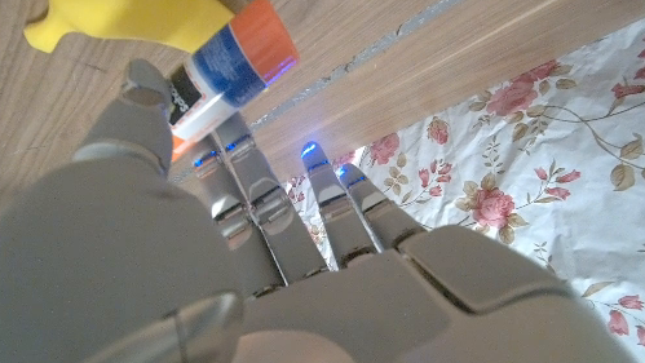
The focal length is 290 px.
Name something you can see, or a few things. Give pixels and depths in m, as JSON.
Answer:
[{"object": "glue stick", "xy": [226, 67], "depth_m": 0.106}]

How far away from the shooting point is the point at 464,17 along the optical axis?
0.989 feet

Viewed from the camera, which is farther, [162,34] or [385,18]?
[385,18]

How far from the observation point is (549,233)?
41.0 centimetres

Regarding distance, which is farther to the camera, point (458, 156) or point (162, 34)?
point (458, 156)

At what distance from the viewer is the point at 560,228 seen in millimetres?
405

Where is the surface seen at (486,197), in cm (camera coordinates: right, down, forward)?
(24.7, 2.4, 45.6)

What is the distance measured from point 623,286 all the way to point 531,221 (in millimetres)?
110

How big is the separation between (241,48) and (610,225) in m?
0.48

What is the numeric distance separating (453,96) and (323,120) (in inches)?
8.23

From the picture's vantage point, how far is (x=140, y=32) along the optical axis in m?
0.18

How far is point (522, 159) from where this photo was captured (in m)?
0.44

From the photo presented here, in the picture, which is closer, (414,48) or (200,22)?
(200,22)

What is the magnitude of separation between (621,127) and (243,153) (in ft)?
1.57

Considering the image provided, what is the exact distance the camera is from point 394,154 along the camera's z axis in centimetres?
55.5

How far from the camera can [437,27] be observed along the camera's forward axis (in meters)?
0.30

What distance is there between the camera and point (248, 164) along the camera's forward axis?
4.93 inches

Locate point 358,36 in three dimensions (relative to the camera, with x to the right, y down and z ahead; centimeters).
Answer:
(3.2, -12.2, 28.2)
